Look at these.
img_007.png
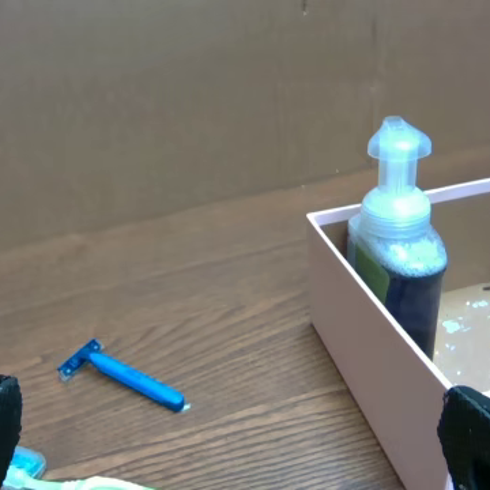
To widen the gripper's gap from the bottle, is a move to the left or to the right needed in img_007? left
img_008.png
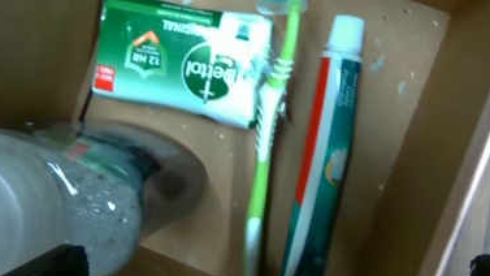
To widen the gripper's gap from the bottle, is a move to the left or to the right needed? right
